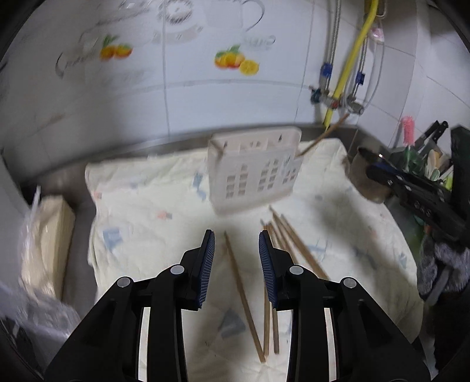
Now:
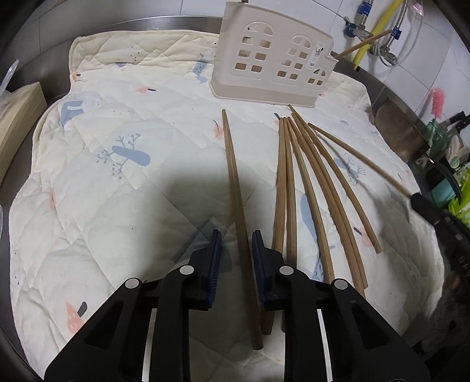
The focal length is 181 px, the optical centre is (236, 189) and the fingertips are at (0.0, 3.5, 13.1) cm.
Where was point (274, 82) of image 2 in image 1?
[256, 195]
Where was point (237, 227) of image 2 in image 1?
[245, 309]
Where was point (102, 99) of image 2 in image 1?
[133, 226]
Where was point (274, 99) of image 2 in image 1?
[259, 204]
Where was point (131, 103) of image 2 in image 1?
[160, 233]
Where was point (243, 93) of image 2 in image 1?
[236, 208]
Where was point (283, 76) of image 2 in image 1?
[262, 189]
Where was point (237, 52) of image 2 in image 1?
[225, 188]
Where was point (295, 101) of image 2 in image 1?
[276, 197]
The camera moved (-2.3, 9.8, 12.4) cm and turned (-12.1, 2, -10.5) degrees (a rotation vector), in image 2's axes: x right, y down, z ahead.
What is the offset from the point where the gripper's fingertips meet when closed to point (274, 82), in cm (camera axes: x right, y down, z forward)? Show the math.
Match in image 1: (256, 195)
Lens distortion: too large to triangulate
Depth by eye ~ 22.5 cm
Right of the camera ~ 5.5 cm
Down from the camera ~ -15.5 cm
From the fingertips = (right, down, depth) - fingertips = (5.5, -15.5, 22.5) - (0.0, 3.5, 13.1) = (5.5, -19.0, 9.4) cm
Between the fingers? no
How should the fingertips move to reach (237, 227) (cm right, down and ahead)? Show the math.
Match in image 1: (245, 309)
Lens distortion: too large to triangulate
Depth by eye ~ 13.4 cm
Right of the camera = (x - centre x) * depth / focal length = (237 - 236) * 13.4 / 181 = 0.1 cm
Down from the camera = (y - centre y) * depth / focal length = (227 - 189) * 13.4 / 181 = 2.8 cm
From the fingertips = (right, down, depth) - fingertips = (0.1, 2.8, 13.4) - (0.0, 3.5, 13.1) = (0.1, -0.7, 0.3) cm
Between the fingers? maybe
